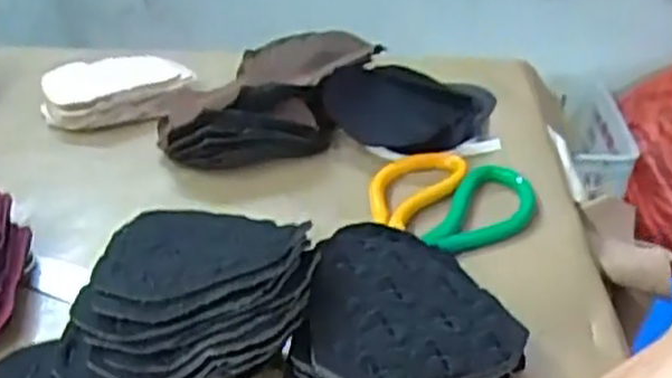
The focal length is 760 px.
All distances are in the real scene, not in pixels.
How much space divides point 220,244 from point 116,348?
0.066 meters

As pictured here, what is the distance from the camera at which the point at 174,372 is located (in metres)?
0.304

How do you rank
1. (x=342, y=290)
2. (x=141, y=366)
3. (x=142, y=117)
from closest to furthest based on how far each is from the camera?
1. (x=141, y=366)
2. (x=342, y=290)
3. (x=142, y=117)

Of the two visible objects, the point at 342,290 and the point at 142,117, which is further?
the point at 142,117

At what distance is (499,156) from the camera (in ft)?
1.816

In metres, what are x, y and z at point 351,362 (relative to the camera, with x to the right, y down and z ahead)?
(0.007, 0.073, 0.318)

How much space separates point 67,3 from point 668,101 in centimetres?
109.7

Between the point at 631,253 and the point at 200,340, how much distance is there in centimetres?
30.4

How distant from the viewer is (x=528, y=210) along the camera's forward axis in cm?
47.5

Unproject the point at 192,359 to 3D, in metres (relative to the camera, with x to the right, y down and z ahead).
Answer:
(-0.058, 0.070, 0.303)

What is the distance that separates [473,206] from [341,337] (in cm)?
20.1

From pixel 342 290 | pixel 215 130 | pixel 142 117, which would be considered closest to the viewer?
pixel 342 290

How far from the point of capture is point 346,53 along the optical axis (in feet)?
2.108

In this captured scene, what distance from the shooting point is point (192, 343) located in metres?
0.305

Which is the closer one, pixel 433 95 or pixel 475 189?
pixel 475 189

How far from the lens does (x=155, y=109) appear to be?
22.57 inches

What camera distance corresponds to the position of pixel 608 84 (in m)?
1.670

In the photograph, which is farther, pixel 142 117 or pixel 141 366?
pixel 142 117

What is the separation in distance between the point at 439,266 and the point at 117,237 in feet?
0.529

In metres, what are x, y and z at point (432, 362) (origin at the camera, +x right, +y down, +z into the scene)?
(0.040, 0.073, 0.319)

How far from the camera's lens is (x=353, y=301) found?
342 millimetres

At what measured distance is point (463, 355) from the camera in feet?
1.066

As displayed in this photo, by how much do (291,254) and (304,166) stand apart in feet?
0.671
